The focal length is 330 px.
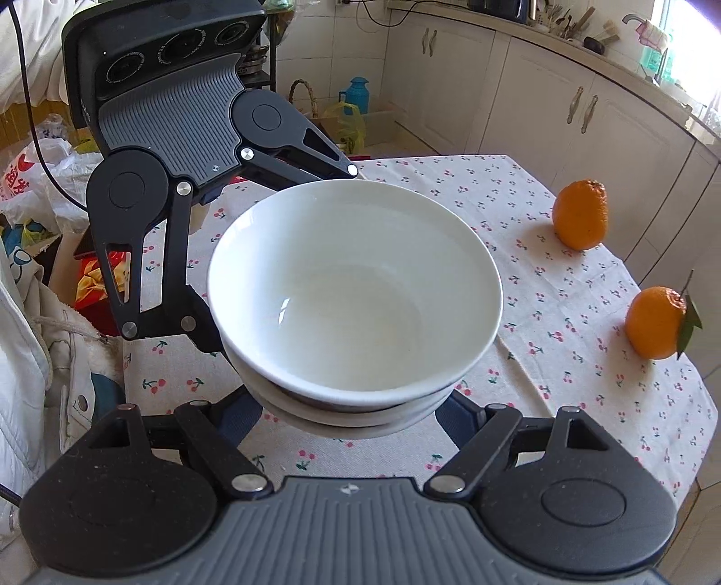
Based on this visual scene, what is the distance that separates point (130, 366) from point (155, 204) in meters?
0.154

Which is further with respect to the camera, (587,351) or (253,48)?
(253,48)

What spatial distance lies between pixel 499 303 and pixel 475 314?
0.039 ft

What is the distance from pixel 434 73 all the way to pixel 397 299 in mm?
1592

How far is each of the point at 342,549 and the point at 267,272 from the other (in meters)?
0.112

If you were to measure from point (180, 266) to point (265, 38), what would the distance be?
65.95 inches

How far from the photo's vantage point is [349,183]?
141 millimetres

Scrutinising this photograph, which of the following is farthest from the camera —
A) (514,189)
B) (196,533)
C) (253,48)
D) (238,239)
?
(253,48)

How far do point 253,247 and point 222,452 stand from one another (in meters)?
0.084

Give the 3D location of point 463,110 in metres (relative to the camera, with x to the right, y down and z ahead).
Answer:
(0.488, -0.855, 1.197)

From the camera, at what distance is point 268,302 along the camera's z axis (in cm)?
13.6

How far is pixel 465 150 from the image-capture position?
1287mm

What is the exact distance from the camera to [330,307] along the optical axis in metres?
0.147

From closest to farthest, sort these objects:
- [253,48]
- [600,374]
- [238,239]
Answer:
[238,239], [600,374], [253,48]

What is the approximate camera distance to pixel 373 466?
197 millimetres

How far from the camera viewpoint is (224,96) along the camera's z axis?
143 mm

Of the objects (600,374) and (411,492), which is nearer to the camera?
(411,492)

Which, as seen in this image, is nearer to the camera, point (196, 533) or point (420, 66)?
point (196, 533)

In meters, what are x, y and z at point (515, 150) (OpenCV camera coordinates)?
(0.620, -0.595, 1.041)

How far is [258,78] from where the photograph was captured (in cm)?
116.6

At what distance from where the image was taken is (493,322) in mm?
103

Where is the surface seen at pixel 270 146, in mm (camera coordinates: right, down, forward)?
(-42, -87, 161)

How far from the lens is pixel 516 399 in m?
0.233
